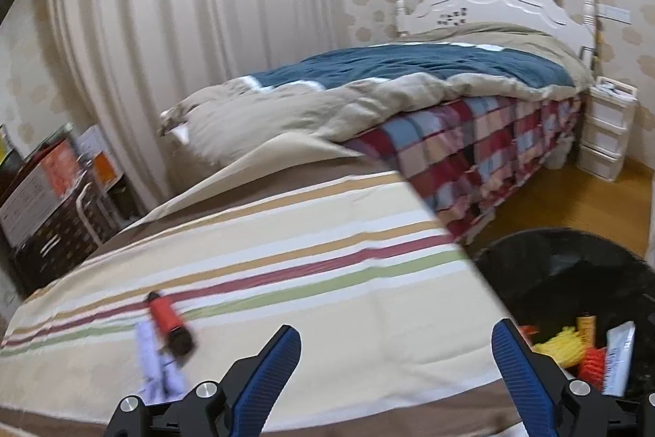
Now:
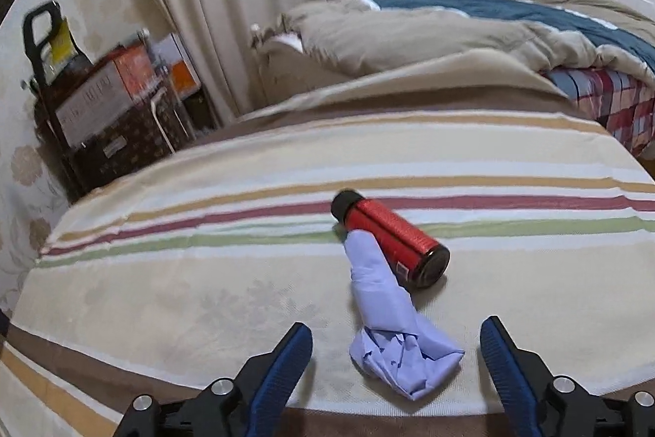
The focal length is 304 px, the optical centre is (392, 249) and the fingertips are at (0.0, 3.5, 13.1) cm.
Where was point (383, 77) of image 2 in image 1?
[203, 185]
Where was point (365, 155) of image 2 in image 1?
[180, 258]
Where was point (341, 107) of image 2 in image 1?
[181, 214]
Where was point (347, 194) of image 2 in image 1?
[152, 294]
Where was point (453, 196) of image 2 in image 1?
[222, 282]
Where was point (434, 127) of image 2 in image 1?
[230, 223]
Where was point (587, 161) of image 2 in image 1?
[345, 222]
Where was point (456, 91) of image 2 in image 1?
[259, 181]
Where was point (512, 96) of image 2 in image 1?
[306, 172]
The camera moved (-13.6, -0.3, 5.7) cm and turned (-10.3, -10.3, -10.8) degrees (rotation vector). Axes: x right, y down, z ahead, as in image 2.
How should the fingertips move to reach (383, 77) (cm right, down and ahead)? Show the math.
Match in image 1: (203, 185)
Lens distortion: too large to triangulate
Depth by eye: about 25.9 cm
Right of the camera: about -0.9 cm
Down from the camera: about -16.5 cm
From the fingertips = (right, down, depth) - fingertips = (-0.9, -16.5, 25.9) - (0.0, 3.5, 13.1) = (-0.9, -20.0, 12.8) cm
Would closing now pinch that exact spot? no
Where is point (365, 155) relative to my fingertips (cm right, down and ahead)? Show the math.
Match in image 1: (180, 258)
Lens distortion: too large to triangulate
Depth by eye: about 21.8 cm
Right of the camera: about -2.1 cm
Down from the camera: about -7.0 cm
From the fingertips = (right, down, depth) - fingertips = (-2.1, -7.0, 21.8) - (0.0, 3.5, 13.1) = (-2.1, -10.5, 8.7) cm
Would closing now pinch that exact spot? no
